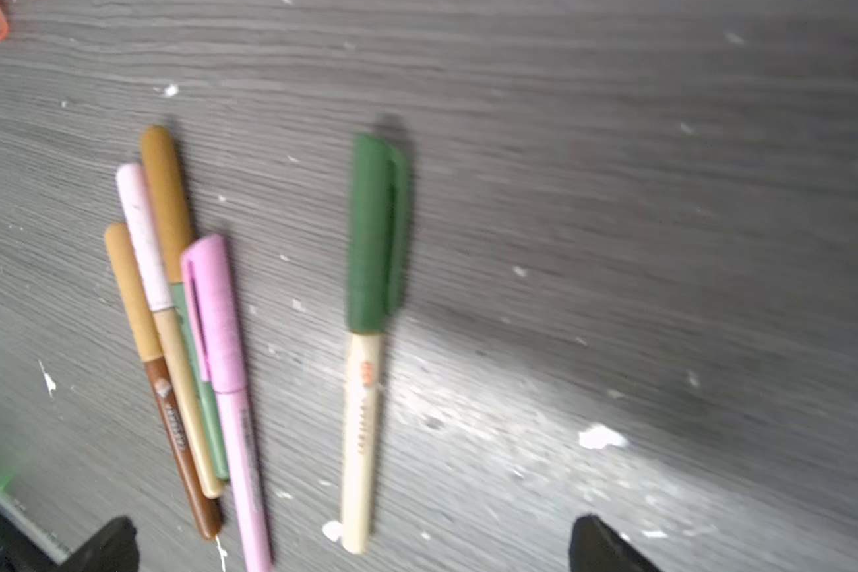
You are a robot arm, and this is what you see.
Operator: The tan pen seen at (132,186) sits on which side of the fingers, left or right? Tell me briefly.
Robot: Should be left.
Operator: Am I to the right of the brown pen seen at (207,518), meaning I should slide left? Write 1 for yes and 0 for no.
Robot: 1
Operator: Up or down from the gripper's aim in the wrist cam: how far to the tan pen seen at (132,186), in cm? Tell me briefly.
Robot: Estimate: 4.0cm up.
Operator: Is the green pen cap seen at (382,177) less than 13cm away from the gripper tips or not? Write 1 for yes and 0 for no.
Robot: 1
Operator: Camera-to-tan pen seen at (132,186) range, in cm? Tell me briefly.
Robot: Estimated at 18.3cm.
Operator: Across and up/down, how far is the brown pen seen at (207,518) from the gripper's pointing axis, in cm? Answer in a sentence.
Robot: It's 7.1cm left and 8.9cm down in the gripper's frame.
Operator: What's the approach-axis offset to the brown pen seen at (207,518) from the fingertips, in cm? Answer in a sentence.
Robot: The brown pen seen at (207,518) is 7.1cm ahead.
